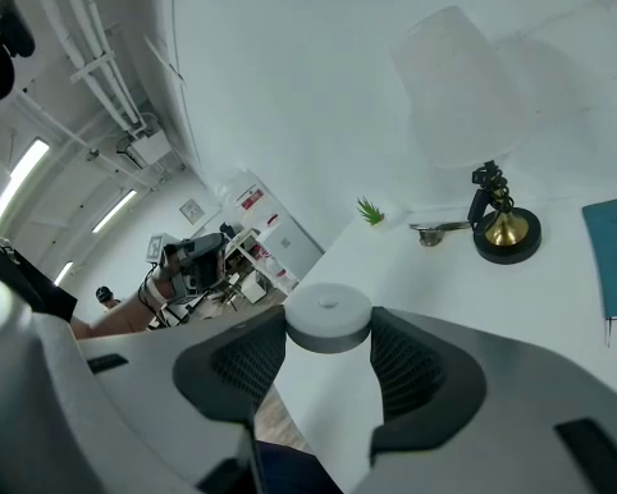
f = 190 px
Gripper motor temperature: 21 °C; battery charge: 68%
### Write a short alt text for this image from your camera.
A tilted wrist-camera view of a gripper above a white table with a lamp, in a bright workshop-like room.

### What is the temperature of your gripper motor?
21 °C

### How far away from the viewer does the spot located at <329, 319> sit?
approximately 9.8 cm

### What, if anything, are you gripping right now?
A round white and grey object

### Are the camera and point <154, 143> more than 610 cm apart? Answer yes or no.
no

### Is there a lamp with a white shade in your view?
Yes, a lamp with a white shade stands on the white surface.

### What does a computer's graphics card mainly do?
It processes and renders the images shown on a display.

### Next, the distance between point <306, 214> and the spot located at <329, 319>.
approximately 113.2 cm

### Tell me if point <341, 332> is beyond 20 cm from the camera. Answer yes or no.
no

